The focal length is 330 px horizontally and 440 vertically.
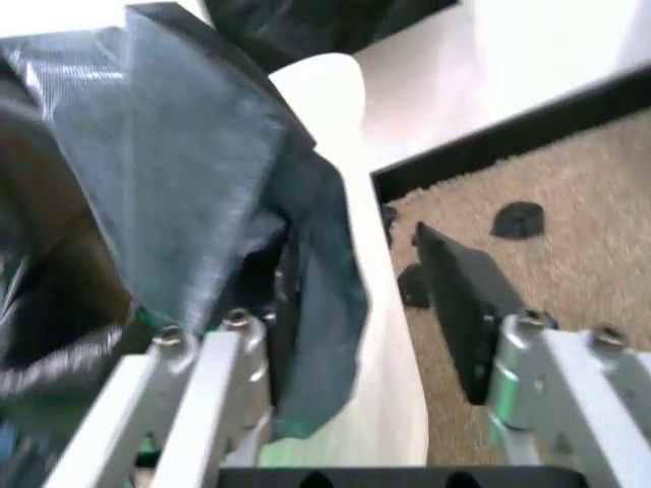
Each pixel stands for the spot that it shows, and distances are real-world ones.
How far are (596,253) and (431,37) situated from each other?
0.968ft

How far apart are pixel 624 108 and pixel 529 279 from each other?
27.0cm

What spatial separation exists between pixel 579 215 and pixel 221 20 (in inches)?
19.98

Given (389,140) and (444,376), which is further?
(389,140)

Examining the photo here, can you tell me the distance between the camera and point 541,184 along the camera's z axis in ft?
1.535

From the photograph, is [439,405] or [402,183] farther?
[402,183]

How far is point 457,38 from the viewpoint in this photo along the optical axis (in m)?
0.465

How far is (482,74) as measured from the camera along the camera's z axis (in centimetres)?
48.3

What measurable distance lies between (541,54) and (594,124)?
11.9 centimetres

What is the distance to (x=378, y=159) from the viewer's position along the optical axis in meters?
0.576

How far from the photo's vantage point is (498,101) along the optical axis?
0.498 meters

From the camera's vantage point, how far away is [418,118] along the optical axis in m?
0.530

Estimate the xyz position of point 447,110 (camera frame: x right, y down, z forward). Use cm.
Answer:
(19.8, -15.9, 51.5)

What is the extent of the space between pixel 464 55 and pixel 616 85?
0.704 feet

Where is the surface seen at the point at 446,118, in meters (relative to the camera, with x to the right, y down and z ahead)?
(0.199, -0.152, 0.523)

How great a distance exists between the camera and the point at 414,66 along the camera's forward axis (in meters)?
0.492

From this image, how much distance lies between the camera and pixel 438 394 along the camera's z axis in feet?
1.165

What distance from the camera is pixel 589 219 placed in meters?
0.402

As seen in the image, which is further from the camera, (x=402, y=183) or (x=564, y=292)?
(x=402, y=183)

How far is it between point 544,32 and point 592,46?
67mm

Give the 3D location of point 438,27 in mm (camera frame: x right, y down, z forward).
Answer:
(167, -230, 463)
